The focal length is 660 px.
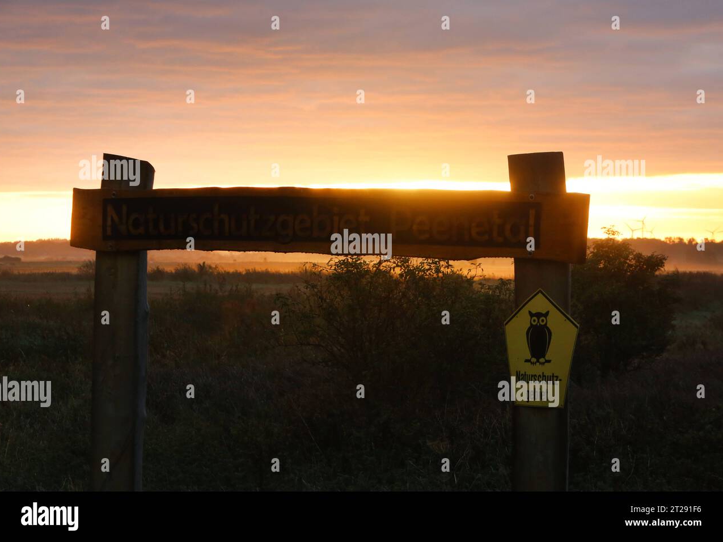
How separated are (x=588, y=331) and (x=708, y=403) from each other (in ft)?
15.5

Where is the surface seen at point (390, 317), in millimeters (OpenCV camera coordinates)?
(414, 661, 9492)

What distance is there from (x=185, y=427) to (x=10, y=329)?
30.8 ft

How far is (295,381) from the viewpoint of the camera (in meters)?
10.1

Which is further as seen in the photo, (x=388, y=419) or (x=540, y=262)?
(x=388, y=419)

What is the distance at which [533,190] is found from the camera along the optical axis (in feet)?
14.4

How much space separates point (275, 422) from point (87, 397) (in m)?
3.17

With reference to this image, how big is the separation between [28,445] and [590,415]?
7.01 meters

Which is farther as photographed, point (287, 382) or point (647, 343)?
point (647, 343)

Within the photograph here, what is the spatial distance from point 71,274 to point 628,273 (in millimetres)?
55156

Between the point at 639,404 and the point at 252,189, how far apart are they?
631cm

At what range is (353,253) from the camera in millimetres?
4656

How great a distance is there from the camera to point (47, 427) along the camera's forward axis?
873 centimetres

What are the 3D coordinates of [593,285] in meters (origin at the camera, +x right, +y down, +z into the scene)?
(4.70, 0.29, 13.45)

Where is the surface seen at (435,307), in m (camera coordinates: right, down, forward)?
(1.07, 0.52, 9.52)

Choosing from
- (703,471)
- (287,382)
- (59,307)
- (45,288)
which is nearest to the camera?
(703,471)

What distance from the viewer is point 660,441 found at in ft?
25.5

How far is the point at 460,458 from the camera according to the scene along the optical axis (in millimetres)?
7571

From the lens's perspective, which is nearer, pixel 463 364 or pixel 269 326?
pixel 463 364

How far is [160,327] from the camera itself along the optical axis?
16654 millimetres

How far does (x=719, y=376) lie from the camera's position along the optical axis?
1048 cm

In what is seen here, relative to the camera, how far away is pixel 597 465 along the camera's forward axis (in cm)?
741

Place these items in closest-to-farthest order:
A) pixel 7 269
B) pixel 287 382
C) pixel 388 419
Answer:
pixel 388 419 < pixel 287 382 < pixel 7 269
